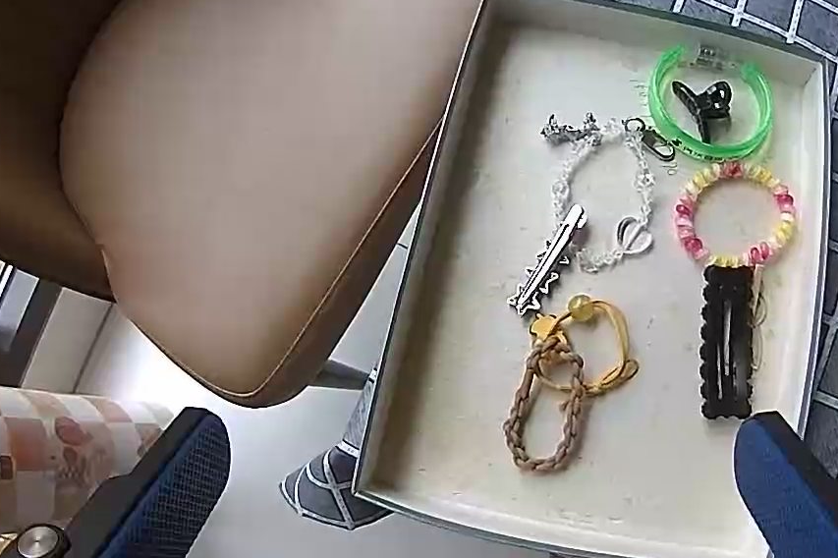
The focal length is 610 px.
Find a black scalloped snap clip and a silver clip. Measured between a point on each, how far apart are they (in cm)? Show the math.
Black scalloped snap clip: pixel (731, 288), depth ≈ 30.0 cm
Silver clip: pixel (557, 252), depth ≈ 31.2 cm
Offset across the image ≈ 9.4 cm
Depth offset = 31.2 - 30.0 = 1.2 cm
Straight-line distance = √(offset across the image² + depth offset²) = √(9.4² + 1.2²) = 9.5 cm
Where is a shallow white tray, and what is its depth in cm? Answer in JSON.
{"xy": [644, 492], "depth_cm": 28.5}
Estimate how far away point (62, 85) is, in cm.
54.2
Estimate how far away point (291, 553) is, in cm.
82.6
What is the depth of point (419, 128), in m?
0.481
